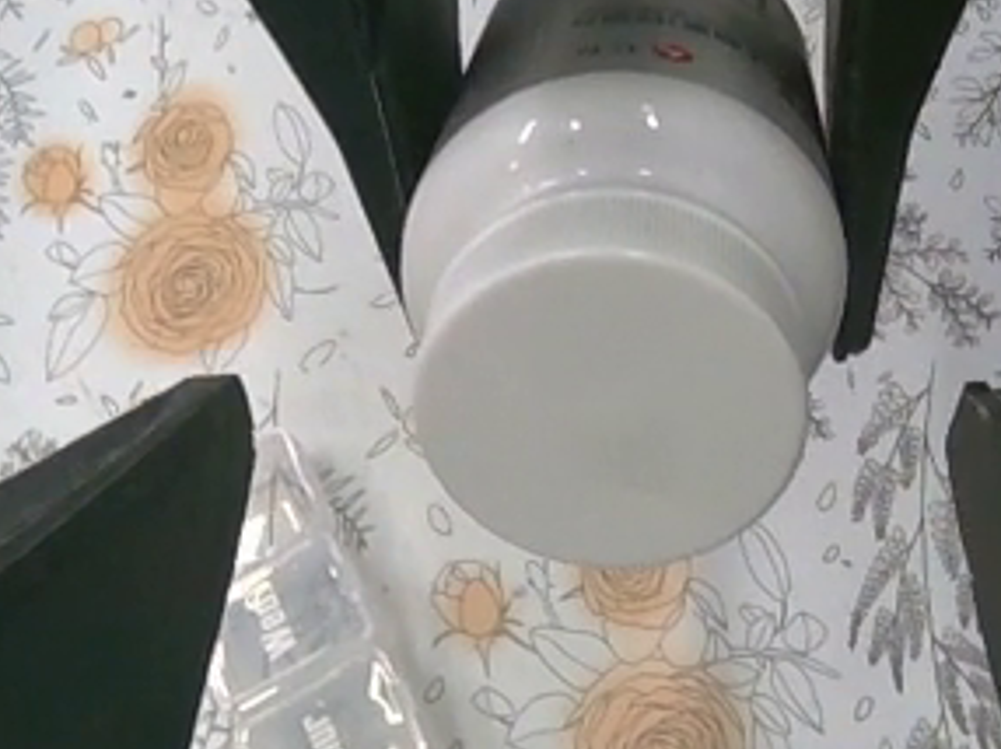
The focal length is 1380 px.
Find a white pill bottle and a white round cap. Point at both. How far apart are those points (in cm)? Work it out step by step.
White pill bottle: pixel (621, 253), depth: about 12.5 cm
White round cap: pixel (614, 414), depth: about 13.3 cm
Gap in the image plane: about 1.6 cm
Depth gap = 13.3 - 12.5 = 0.8 cm
Total distance = sqrt(gap in the image plane^2 + depth gap^2) = sqrt(1.6^2 + 0.8^2) = 1.8 cm
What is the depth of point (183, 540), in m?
0.13
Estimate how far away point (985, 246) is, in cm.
33.6
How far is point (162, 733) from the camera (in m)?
0.12
